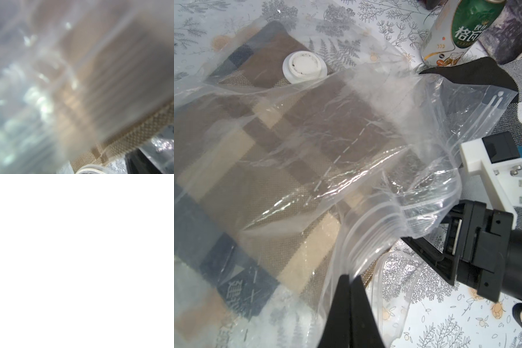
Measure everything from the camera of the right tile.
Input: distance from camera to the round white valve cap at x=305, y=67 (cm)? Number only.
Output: 28.4
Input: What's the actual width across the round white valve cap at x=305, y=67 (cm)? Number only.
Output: 6.4
